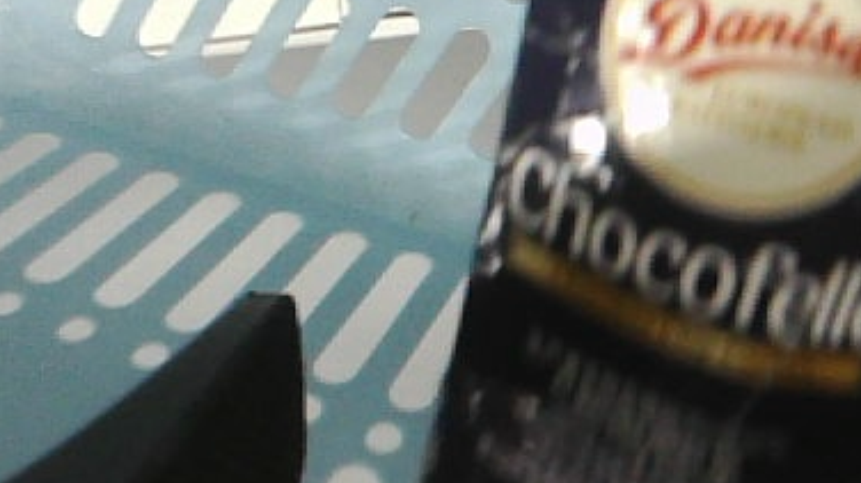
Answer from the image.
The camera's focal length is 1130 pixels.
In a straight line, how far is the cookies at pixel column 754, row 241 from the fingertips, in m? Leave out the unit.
0.041

